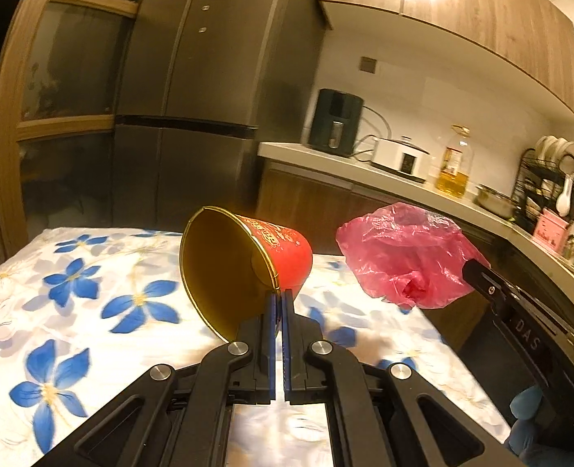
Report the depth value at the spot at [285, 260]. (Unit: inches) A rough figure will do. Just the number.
5

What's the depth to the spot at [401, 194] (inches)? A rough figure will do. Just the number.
30

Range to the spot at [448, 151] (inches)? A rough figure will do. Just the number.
38

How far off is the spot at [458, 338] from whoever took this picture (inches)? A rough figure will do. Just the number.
33

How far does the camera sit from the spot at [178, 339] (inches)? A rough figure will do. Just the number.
9

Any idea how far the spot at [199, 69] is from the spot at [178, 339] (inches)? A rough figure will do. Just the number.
33

